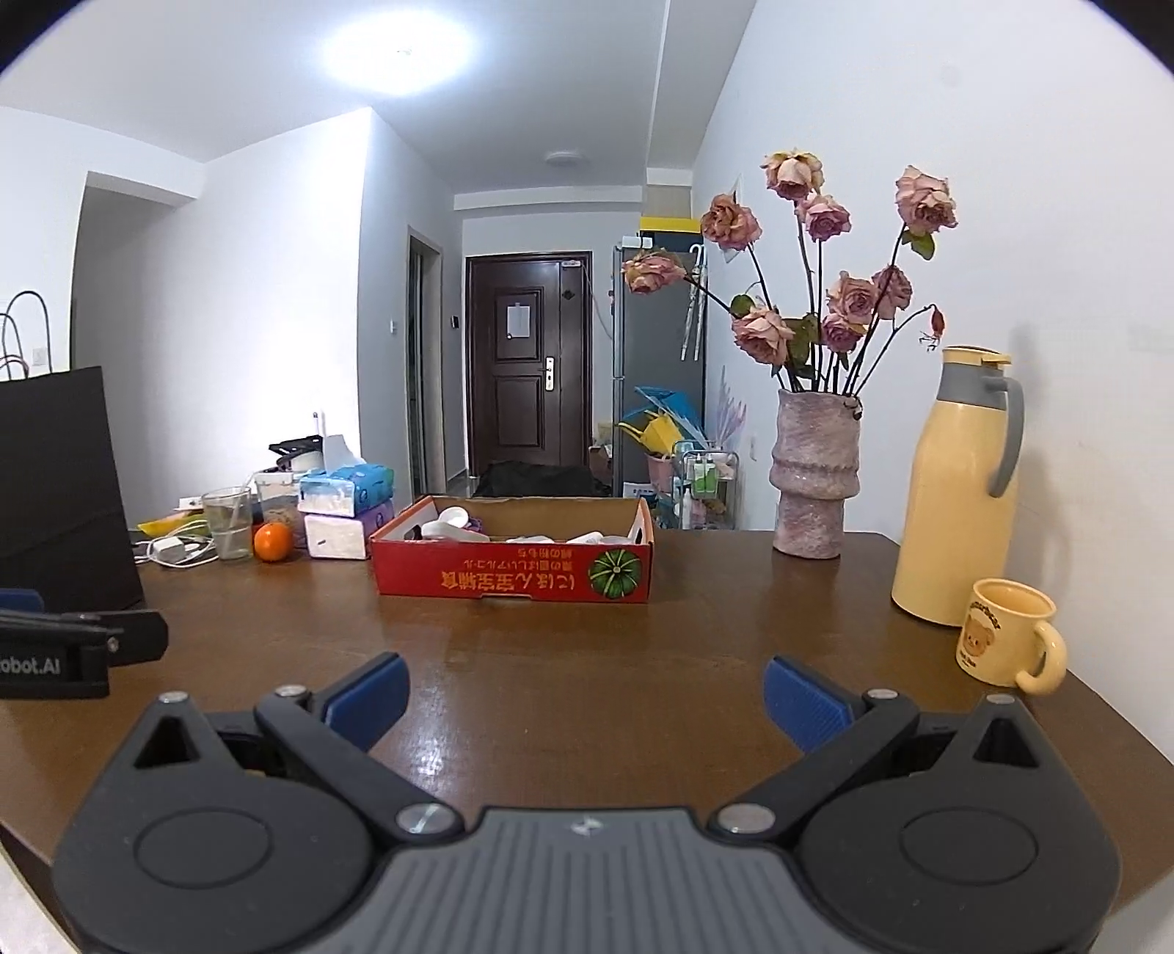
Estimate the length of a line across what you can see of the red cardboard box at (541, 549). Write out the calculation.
True size ≈ 32.5 cm
Opposite edges: (370, 546), (652, 551)
Size in pixels = √((652 − 370)² + (551 − 546)²) = 282 px
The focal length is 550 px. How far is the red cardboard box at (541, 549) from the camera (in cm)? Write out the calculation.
Distance = focal length × true size / size in pixels = 550 × 32.5 / 282 = 63.4 cm
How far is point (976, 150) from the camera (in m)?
0.52
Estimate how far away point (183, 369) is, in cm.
277.1
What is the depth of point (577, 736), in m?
0.38
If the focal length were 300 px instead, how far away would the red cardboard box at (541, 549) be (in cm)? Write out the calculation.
Distance = focal length × true size / size in pixels = 300 × 32.5 / 282 = 34.6 cm
